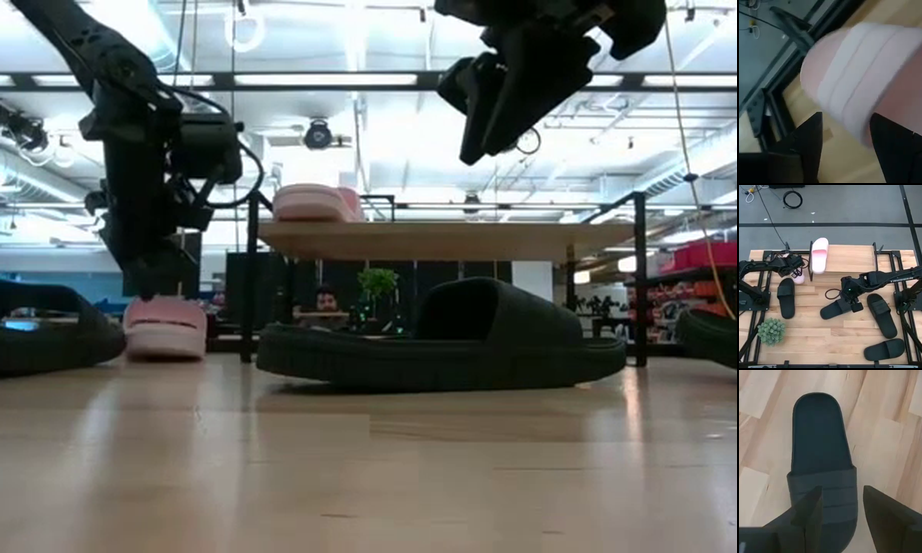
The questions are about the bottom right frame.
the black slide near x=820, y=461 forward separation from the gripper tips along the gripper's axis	12.0 centimeters
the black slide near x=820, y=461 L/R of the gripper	left
